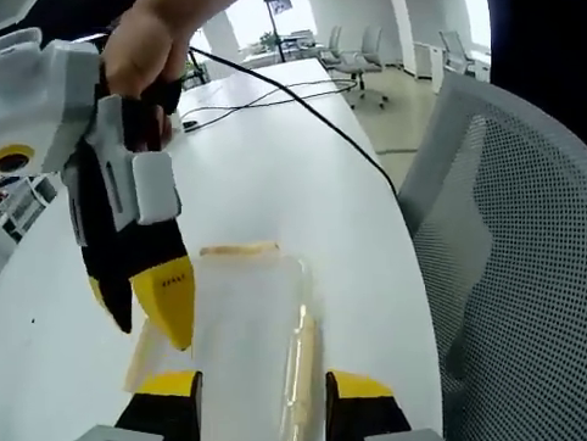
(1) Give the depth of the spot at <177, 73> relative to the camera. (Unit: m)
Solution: 0.141
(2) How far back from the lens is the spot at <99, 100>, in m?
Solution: 0.084
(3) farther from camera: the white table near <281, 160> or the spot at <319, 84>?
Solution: spot at <319, 84>
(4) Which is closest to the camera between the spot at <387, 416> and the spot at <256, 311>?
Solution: spot at <387, 416>
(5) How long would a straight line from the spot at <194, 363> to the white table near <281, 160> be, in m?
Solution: 0.336
